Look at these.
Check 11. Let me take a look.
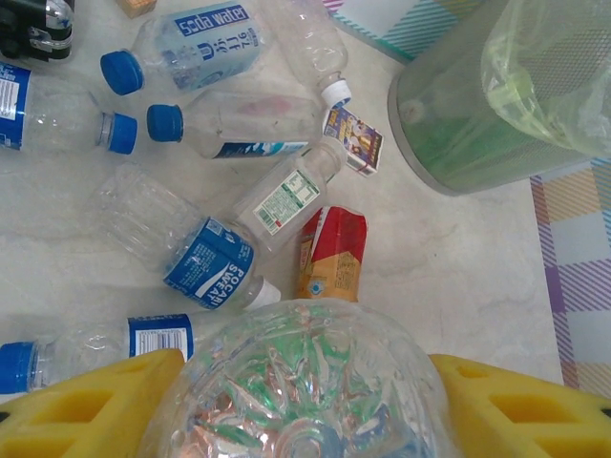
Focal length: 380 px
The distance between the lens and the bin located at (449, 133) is 45.6 cm.
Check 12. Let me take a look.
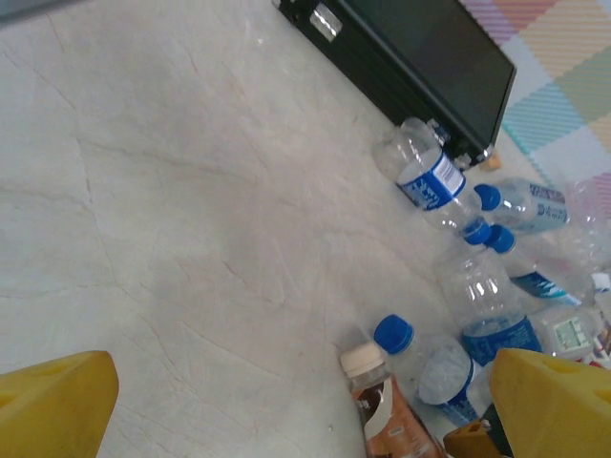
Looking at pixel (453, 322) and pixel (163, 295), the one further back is pixel (453, 322).
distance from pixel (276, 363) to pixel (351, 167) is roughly 21.0 cm
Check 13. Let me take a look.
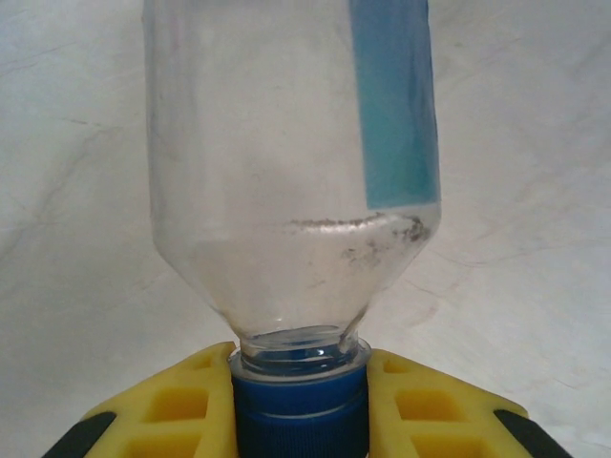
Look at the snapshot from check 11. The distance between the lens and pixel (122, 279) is 29.6 cm.
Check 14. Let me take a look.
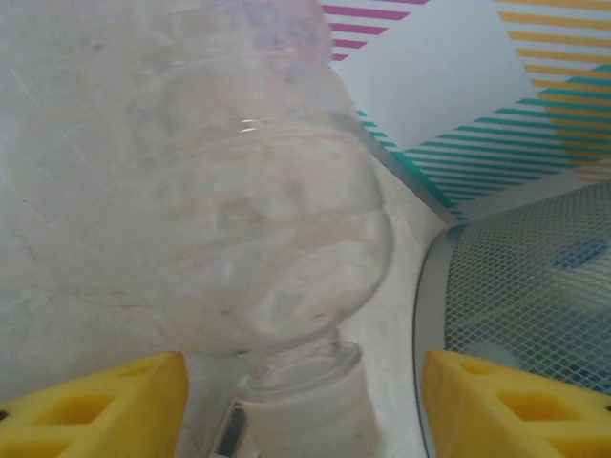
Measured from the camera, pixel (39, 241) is 8.7 cm away.
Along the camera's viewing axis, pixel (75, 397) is 6.9 cm out.
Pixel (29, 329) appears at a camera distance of 8.2 cm.
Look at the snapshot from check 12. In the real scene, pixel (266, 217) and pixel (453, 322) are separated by 23.1 cm, point to point.
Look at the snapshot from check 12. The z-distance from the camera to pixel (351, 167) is 39.1 cm.
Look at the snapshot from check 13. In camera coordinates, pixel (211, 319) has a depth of 21.3 cm.
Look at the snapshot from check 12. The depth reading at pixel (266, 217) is 32.2 cm.
